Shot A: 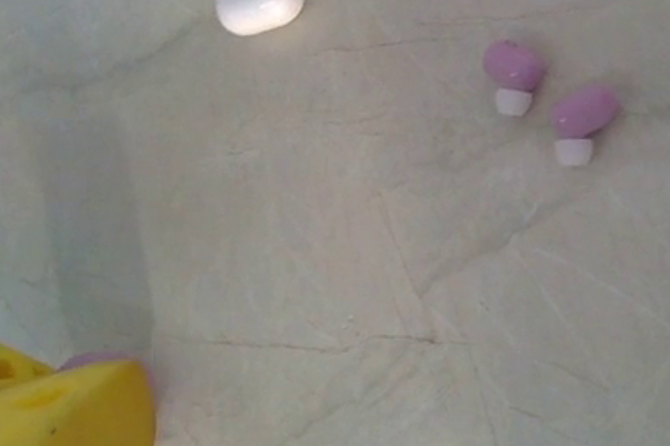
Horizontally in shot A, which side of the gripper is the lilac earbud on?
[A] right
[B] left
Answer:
A
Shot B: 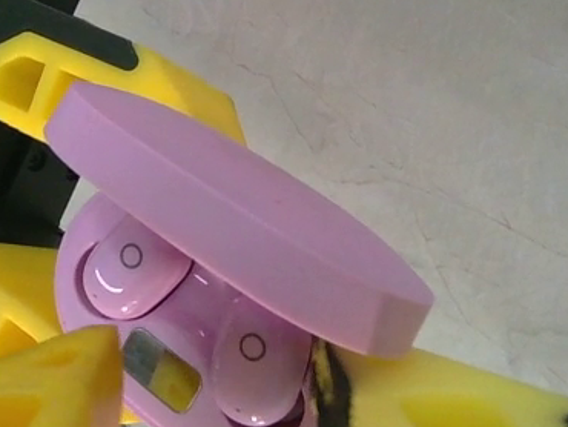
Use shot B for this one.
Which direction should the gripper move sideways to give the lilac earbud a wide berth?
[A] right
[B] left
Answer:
A
